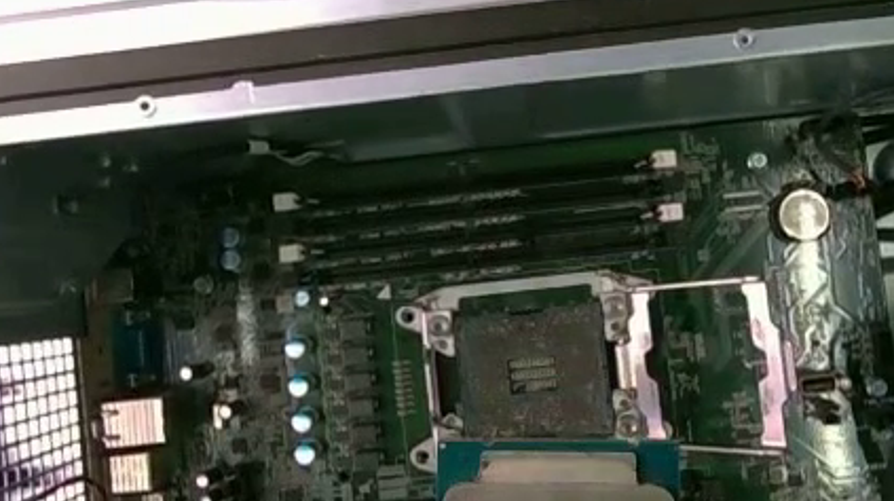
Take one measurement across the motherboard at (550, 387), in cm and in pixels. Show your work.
Actual size ≈ 30.1 cm
Edges: (104, 403), (892, 375)
Size in pixels = √((892 - 104)² + (403 - 375)²) = 788 px
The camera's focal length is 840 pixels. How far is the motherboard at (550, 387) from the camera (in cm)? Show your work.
Depth = focal length × actual size / size in pixels = 840 × 30.1 / 788 = 32.1 cm
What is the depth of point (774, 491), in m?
0.328
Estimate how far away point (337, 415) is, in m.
0.331
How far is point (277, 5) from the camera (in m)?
0.363
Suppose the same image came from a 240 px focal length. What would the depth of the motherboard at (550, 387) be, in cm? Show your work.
Depth = focal length × actual size / size in pixels = 240 × 30.1 / 788 = 9.2 cm
